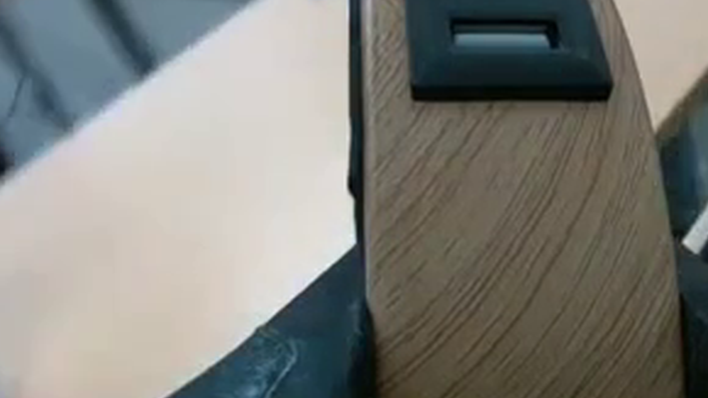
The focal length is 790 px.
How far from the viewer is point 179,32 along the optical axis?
3.008 meters

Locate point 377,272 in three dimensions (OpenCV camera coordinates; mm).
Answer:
(3, 8, 85)

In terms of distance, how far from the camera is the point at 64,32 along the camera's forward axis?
3.299m

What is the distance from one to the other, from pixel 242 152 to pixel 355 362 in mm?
861

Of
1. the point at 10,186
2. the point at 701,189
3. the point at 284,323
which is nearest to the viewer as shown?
the point at 284,323

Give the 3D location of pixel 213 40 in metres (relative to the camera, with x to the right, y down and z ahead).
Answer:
(-0.205, -0.237, 1.188)

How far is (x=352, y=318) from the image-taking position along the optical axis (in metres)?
0.079

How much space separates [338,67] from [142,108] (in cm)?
29.2

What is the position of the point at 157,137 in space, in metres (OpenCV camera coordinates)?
(-0.243, -0.079, 1.023)

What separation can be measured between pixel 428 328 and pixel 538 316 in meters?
0.011

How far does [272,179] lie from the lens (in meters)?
0.862

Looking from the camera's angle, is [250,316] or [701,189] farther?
[250,316]

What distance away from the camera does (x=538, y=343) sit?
81mm

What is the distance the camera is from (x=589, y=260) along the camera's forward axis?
3.30 inches

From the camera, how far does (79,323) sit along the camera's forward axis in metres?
0.811

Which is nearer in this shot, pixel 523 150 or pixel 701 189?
pixel 523 150

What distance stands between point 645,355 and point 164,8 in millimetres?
3330

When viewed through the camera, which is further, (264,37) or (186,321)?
(264,37)

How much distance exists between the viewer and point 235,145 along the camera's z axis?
942 millimetres

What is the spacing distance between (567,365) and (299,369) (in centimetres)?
2.9

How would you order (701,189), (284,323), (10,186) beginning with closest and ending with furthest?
(284,323) < (701,189) < (10,186)

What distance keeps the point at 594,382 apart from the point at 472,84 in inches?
1.43

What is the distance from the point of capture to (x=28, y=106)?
10.381 feet
